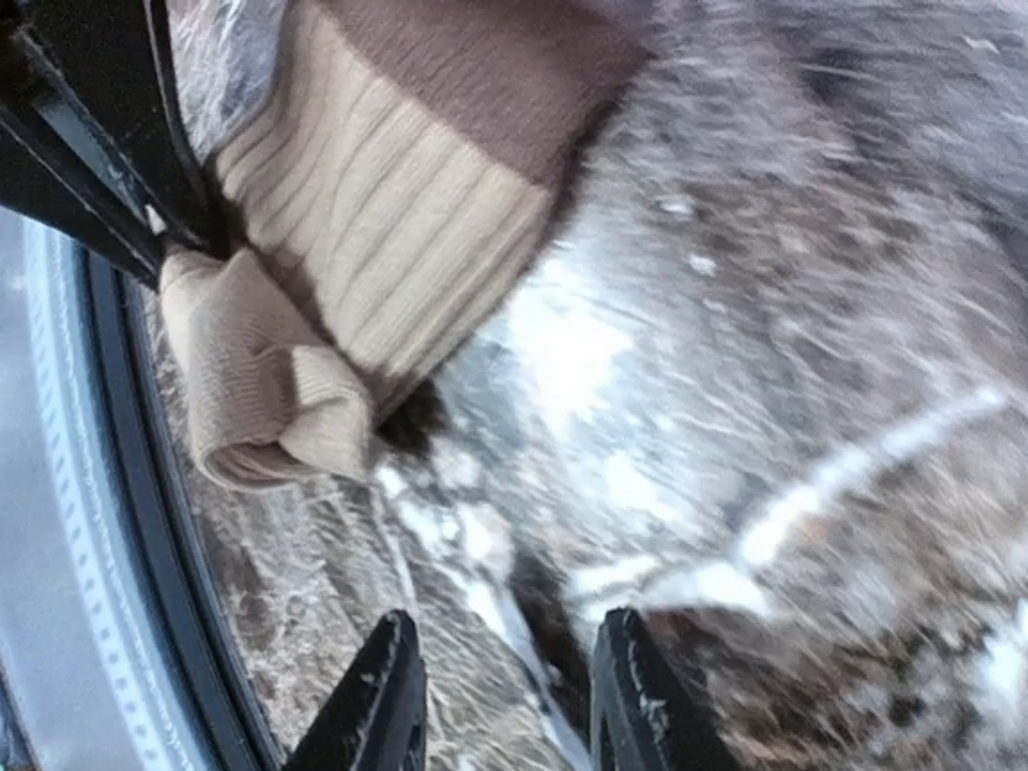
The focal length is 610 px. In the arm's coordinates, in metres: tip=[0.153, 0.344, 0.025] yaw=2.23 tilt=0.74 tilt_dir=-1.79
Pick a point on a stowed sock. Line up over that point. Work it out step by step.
Stowed sock: pixel (390, 179)
Going straight down, the gripper lands at: (569, 610)
Error right in the picture ≈ -0.023 m
Error up in the picture ≈ 0.068 m
Picture right, in the arm's axes = (cos(yaw), sin(yaw)) = (cos(2.23), sin(2.23)) = (-0.612, 0.790)
Picture up, in the arm's axes = (-sin(yaw), cos(yaw)) = (-0.790, -0.612)
Move = error right × picture right + error up × picture up = -0.023 × (-0.612, 0.790) + 0.068 × (-0.790, -0.612) = (-0.040, -0.060) m
Goal = tip + move = (0.153, 0.344) + (-0.040, -0.060) = (0.113, 0.284) m
Length of the move = √((-0.040)² + (-0.060)²) = 0.072 m
Already lined up (within 0.02 m)? 0.072 ≥ 0.02, so no
